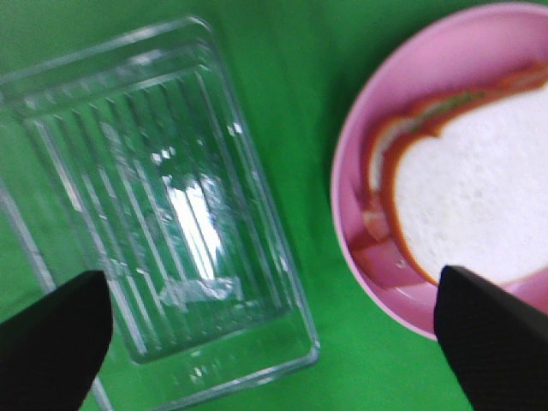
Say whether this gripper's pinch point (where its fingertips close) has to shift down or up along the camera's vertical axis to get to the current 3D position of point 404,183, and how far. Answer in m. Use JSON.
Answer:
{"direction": "up", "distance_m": 0.034}

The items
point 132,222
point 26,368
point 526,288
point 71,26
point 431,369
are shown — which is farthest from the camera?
point 431,369

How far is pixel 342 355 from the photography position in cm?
30.9

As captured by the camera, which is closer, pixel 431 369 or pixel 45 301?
pixel 45 301

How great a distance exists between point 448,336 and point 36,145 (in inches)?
9.72

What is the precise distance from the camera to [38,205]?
0.27m

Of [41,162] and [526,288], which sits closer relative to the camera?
[41,162]

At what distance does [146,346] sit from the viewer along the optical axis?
11.49 inches

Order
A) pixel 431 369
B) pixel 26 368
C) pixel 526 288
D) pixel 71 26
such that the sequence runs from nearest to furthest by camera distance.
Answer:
pixel 26 368
pixel 71 26
pixel 526 288
pixel 431 369

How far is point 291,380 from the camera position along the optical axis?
0.31 meters

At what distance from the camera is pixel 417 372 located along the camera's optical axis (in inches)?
12.48

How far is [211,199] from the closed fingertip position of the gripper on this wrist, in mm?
161

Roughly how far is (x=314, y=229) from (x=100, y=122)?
15.2 centimetres

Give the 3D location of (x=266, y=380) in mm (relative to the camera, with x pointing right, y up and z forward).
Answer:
(-4, -140, 307)

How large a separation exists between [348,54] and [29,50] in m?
0.19

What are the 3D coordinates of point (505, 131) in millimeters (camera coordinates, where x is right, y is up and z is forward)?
(135, 32, 247)

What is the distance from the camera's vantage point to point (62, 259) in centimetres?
27.5

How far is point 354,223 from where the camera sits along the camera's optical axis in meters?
0.27

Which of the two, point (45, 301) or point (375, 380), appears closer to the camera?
point (45, 301)

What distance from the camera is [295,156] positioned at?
27.4cm

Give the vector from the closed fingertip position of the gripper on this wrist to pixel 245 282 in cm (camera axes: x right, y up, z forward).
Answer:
(-1.8, -3.4, 16.9)

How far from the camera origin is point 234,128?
266 millimetres

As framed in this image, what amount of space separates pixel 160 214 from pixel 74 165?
0.06 m

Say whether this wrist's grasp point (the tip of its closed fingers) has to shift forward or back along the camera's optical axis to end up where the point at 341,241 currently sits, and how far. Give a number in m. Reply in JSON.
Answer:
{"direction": "forward", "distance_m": 0.135}

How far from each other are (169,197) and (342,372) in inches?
7.01

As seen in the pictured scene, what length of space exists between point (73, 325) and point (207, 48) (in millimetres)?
193

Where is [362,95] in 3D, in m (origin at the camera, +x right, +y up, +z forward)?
(0.051, 0.051, 0.237)
